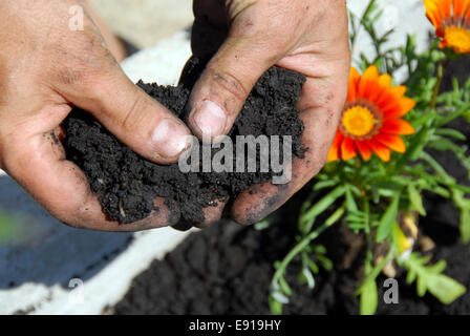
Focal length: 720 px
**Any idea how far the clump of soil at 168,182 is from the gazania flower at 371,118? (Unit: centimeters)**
14.9 cm

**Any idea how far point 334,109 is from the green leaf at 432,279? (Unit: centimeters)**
15.8 cm

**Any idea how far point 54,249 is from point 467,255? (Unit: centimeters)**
32.4 cm

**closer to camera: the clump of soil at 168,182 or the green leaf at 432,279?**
the clump of soil

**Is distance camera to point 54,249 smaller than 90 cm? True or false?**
true

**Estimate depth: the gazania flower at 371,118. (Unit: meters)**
0.488 m

